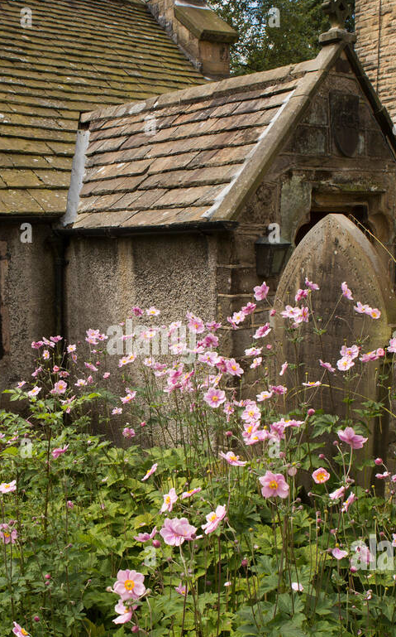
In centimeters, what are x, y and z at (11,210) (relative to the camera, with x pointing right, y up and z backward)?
(-190, 109, -719)

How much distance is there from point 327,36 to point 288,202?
1492 mm

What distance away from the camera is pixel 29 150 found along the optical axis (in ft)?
27.1

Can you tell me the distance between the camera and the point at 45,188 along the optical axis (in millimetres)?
7846

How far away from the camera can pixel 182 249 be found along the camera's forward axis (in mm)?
6261

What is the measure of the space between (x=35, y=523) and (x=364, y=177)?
4.75m

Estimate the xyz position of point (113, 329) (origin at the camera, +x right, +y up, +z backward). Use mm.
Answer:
(-863, -113, -7152)

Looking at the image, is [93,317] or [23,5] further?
[23,5]

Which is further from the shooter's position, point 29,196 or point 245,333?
point 29,196

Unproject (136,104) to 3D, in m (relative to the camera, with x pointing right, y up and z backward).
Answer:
(-0.72, 2.46, -8.37)

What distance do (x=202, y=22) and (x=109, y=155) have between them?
6.66 meters

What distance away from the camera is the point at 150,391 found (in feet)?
17.5

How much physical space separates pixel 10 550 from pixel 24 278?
4648mm

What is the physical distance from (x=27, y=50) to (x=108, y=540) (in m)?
8.70

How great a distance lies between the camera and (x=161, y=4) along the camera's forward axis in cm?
1430

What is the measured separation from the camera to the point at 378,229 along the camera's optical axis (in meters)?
7.29

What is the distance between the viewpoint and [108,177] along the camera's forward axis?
7.70m

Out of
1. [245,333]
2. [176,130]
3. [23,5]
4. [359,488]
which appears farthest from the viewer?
[23,5]

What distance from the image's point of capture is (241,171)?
5.94m

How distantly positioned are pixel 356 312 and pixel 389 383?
456 mm

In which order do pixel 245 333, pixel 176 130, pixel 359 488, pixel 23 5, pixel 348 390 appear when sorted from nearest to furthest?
pixel 359 488 → pixel 348 390 → pixel 245 333 → pixel 176 130 → pixel 23 5

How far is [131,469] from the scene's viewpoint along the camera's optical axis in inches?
195

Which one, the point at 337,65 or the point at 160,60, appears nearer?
the point at 337,65
